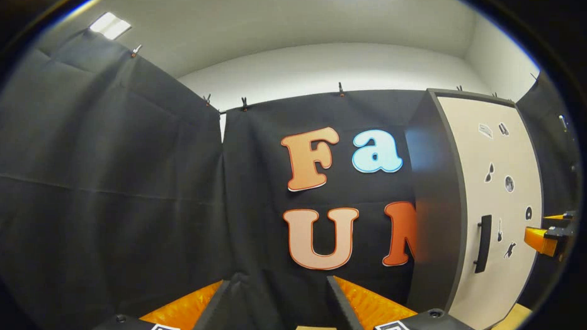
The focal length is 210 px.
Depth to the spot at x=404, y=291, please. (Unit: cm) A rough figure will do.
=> 66 cm.
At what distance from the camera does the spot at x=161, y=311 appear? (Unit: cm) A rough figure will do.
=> 7 cm.
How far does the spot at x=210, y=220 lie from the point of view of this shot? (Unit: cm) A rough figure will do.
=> 79 cm.
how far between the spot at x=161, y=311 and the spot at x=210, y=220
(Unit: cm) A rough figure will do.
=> 80 cm.
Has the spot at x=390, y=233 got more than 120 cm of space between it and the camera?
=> No.
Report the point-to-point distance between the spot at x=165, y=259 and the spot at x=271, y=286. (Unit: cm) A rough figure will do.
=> 61 cm.
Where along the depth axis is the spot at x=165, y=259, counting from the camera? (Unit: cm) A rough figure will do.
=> 47 cm.
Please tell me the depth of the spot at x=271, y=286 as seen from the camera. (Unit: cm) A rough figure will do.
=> 85 cm.
